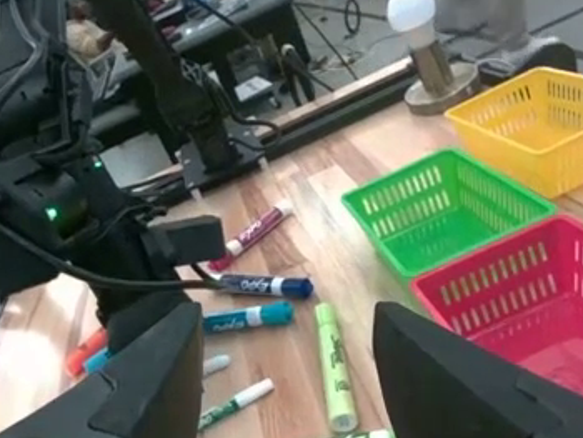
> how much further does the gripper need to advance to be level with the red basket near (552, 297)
0.231 m
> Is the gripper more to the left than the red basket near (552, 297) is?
Yes
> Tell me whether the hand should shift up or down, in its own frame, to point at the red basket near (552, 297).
Down
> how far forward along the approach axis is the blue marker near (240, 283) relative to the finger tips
0.374 m
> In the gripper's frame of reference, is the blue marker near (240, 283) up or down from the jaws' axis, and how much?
0.179 m down
